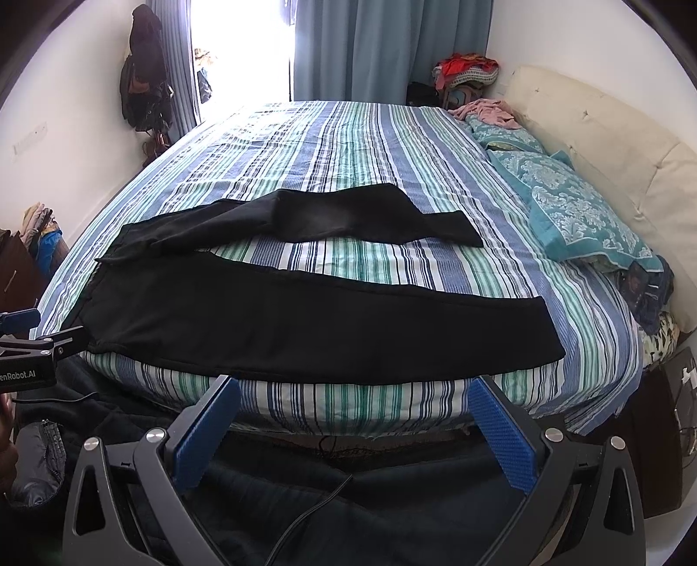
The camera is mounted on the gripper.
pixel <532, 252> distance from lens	51.7 centimeters.
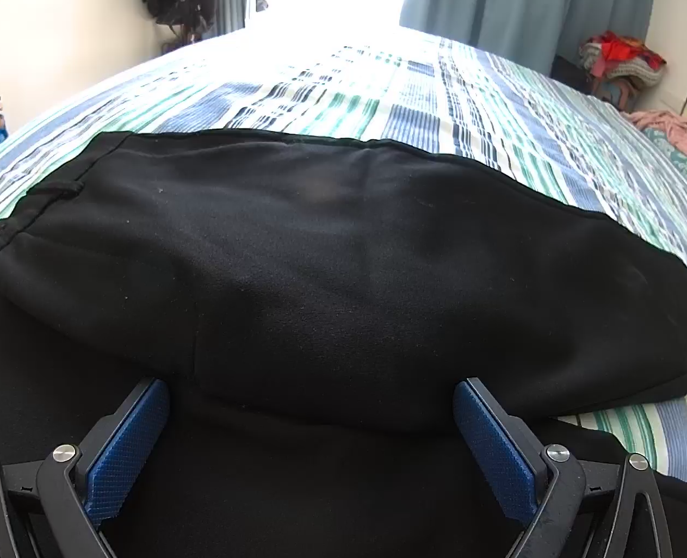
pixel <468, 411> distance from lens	10.0 centimeters.
